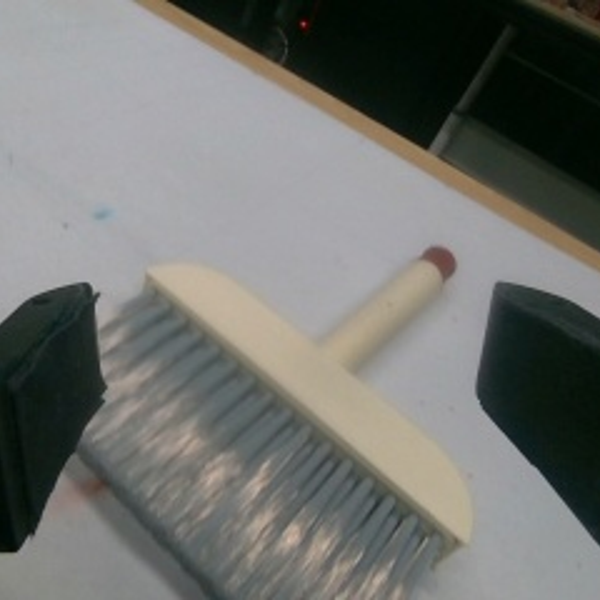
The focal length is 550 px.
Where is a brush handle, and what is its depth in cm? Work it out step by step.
Position in the image: (403, 296)
Endpoints: (379, 293), (406, 322)
Size in pixels = √((406 − 379)² + (322 − 293)²) = 40 px
True size ≈ 2.0 cm
Depth = focal length × true size / size in pixels = 550 × 2.0 / 40 = 27.5 cm
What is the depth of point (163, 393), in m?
0.201
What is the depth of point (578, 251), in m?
0.484
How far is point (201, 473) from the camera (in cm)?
18.6
